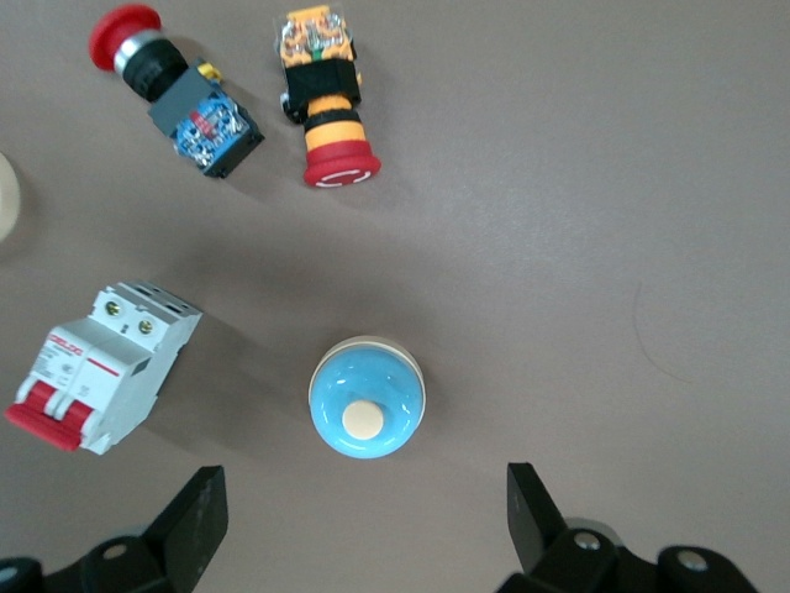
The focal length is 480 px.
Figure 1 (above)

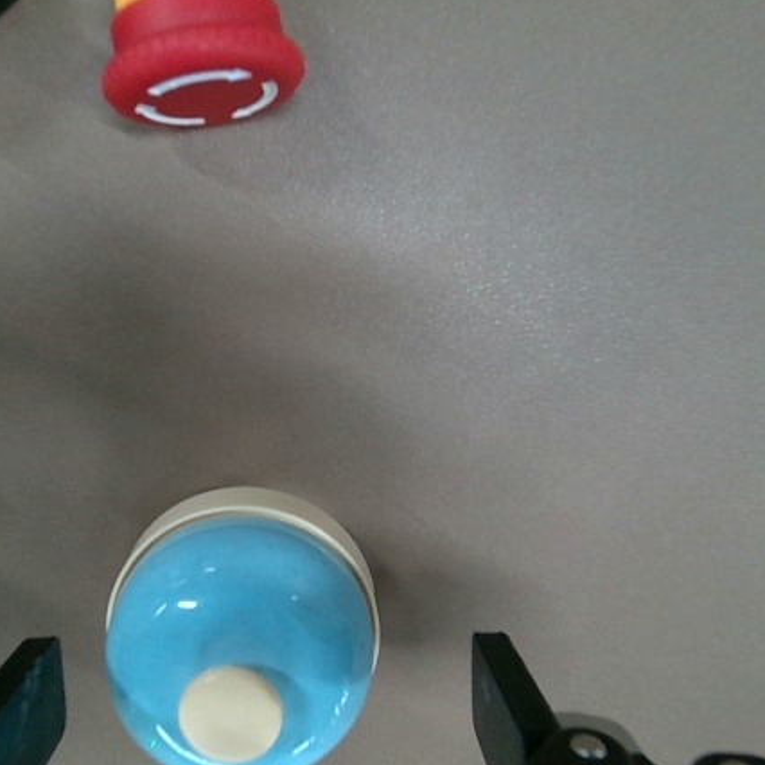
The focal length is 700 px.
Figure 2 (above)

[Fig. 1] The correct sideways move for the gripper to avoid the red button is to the right.
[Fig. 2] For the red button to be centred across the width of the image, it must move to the right.
